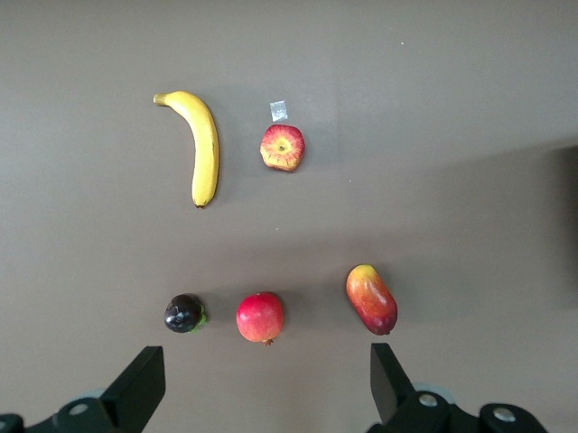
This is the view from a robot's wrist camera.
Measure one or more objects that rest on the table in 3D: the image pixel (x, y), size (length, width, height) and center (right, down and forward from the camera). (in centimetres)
red apple: [259, 317], [7.2, 6.5, 7.8], [-4.4, 15.5, 57.1] cm
yellow banana: [205, 175], [18.8, 7.7, 3.0], [-14.6, -11.6, 55.9] cm
dark purple eggplant: [183, 313], [5.5, 5.4, 6.1], [-17.0, 15.9, 58.7] cm

